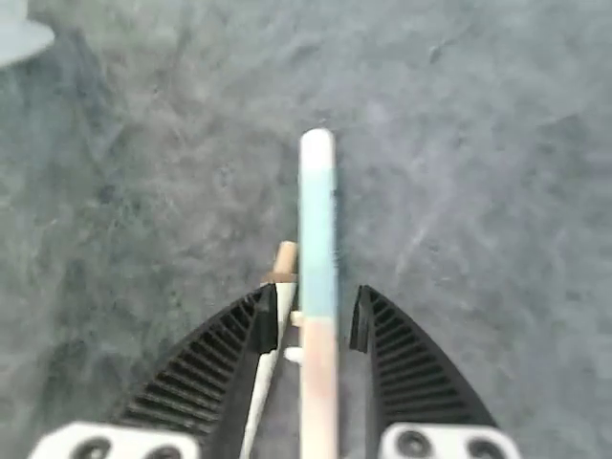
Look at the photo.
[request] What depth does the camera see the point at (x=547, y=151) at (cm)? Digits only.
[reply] 16.0
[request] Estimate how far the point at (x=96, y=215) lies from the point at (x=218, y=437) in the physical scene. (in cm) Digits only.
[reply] 10.4
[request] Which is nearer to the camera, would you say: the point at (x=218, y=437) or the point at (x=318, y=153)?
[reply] point at (x=218, y=437)
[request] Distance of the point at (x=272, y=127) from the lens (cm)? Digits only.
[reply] 15.8
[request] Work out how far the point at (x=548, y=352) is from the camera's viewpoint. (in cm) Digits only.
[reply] 15.3
